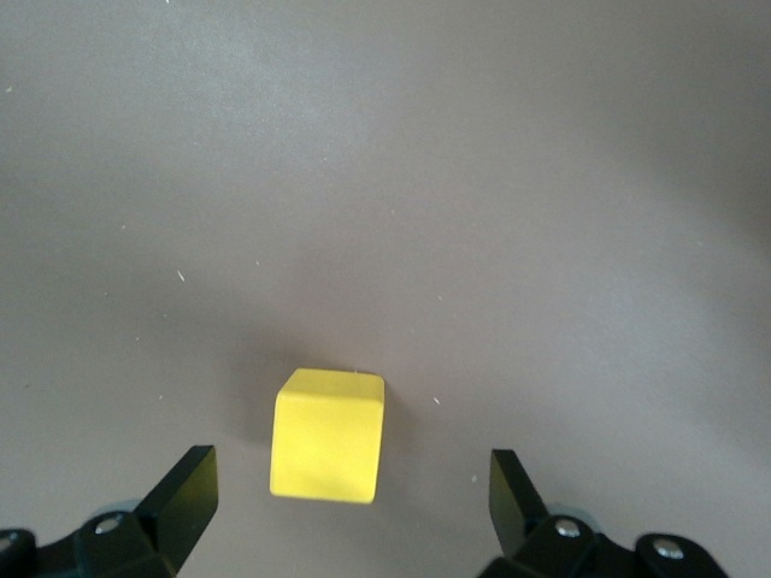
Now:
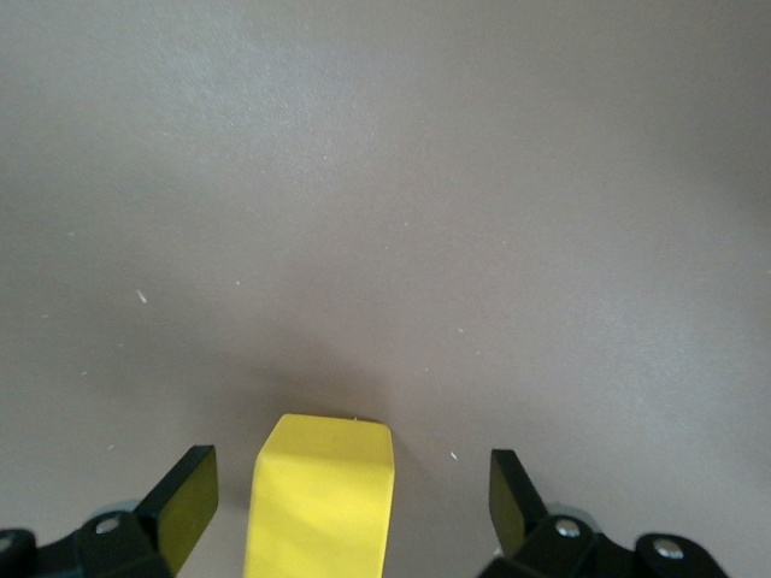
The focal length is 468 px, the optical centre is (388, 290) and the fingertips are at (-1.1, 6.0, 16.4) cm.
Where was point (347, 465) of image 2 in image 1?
[346, 400]
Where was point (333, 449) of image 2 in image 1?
[336, 390]
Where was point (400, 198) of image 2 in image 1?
[388, 190]
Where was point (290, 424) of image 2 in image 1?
[302, 375]
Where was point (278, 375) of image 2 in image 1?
[292, 337]
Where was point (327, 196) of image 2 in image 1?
[327, 190]
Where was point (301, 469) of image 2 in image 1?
[311, 403]
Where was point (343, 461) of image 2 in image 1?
[343, 397]
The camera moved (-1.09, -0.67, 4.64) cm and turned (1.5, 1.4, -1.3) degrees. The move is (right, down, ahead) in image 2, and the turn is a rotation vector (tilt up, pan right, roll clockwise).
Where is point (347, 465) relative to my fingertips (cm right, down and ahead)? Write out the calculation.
Same point in image 1: (346, 400)
Lens distortion: small
Corrected for the turn = (346, 400) rotated by (-1.5, -1.4, 1.3) degrees = (331, 412)
Disparity in y = 412 - 465 = -53 px
Pixels from centre = 412 - 290 = 122 px
Depth = (focal length * move down - pixels from centre * move ahead) / disparity = (468 * (-0.67) - 122 * 4.64) / (-53) = (-313.56 - 566.08) / (-53) = -879.64 / (-53) = 16.6 cm
Right of the camera = (x - centre x) * depth / focal length = (347 - 388) * 16.6 / 468 = -1.5 cm
Down from the camera = (y - centre y) * depth / focal length = (465 - 290) * 16.6 / 468 = 6.2 cm
Offset = (right, down, depth) - fingertips = (-1.5, 6.2, 16.6) - (-1.1, 6.0, 16.4) = (-0.4, 0.2, 0.2) cm
Between the fingers? yes
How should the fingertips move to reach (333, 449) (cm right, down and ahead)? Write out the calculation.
Same point in image 1: (336, 390)
Lens distortion: small
Corrected for the turn = (336, 390) rotated by (-1.5, -1.4, 1.3) degrees = (322, 402)
Disparity in y = 402 - 449 = -47 px
Pixels from centre = 402 - 290 = 112 px
Depth = (focal length * move down - pixels from centre * move ahead) / disparity = (468 * (-0.67) - 112 * 4.64) / (-47) = (-313.56 - 519.68) / (-47) = -833.24 / (-47) = 17.7 cm
Right of the camera = (x - centre x) * depth / focal length = (333 - 388) * 17.7 / 468 = -2.1 cm
Down from the camera = (y - centre y) * depth / focal length = (449 - 290) * 17.7 / 468 = 6.0 cm
Offset = (right, down, depth) - fingertips = (-2.1, 6.0, 17.7) - (-1.1, 6.0, 16.4) = (-1.0, 0.0, 1.3) cm
Between the fingers? maybe
